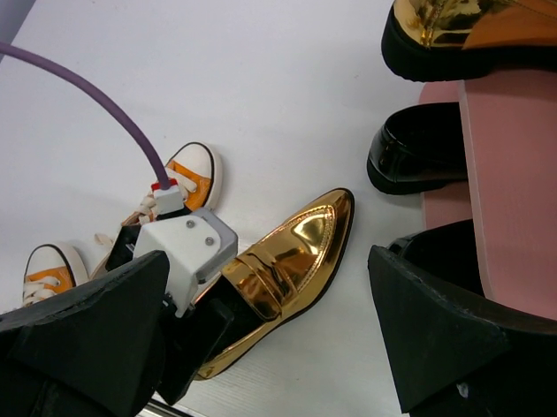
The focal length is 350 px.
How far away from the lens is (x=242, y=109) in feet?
1.74

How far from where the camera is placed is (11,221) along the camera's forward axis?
54.3 cm

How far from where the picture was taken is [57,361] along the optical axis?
75 mm

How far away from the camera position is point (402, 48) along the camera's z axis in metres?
0.26

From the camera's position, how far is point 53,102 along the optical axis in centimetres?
59.6

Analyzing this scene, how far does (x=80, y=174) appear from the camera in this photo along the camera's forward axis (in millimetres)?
547

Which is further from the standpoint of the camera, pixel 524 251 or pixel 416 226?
pixel 416 226

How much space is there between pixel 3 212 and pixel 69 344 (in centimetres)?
61.2

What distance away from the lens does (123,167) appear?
0.54 meters

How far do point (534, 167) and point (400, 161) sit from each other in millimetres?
128

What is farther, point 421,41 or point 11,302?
point 11,302

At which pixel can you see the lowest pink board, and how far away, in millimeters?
(516,191), 256 millimeters

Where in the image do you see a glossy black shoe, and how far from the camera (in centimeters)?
(410, 155), 35.7 centimeters

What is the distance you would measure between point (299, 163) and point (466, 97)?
24.7cm

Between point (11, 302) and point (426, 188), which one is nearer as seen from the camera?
point (426, 188)

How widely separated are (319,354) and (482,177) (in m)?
0.28

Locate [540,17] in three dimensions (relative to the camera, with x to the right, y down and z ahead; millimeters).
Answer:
(160, -117, 212)

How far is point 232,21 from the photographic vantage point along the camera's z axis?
0.58 m

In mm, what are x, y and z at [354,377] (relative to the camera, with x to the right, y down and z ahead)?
(89, 200, 408)
